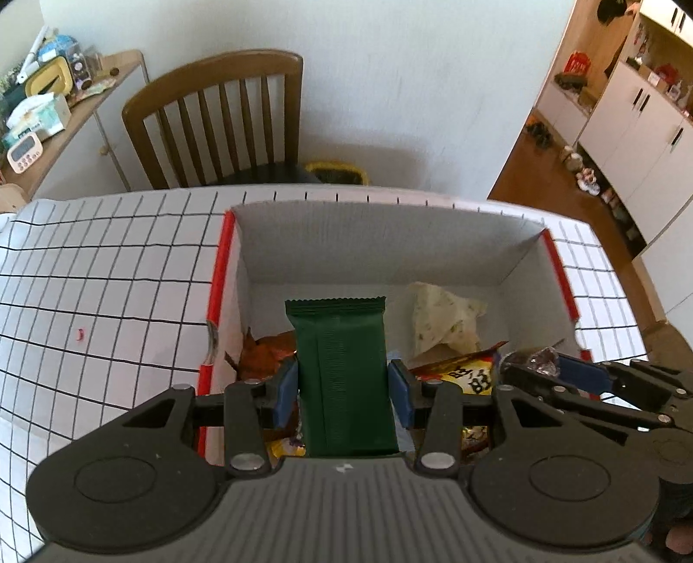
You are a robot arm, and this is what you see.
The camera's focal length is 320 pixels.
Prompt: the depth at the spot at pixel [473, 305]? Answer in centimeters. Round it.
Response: 29 centimeters

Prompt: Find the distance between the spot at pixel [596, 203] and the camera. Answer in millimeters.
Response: 1715 millimeters

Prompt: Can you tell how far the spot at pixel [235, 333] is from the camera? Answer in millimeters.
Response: 236 millimeters

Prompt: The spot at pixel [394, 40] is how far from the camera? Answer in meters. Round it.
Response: 0.71 meters

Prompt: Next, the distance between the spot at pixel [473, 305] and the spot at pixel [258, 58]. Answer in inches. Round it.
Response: 29 inches

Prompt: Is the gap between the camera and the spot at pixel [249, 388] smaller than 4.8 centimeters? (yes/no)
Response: No

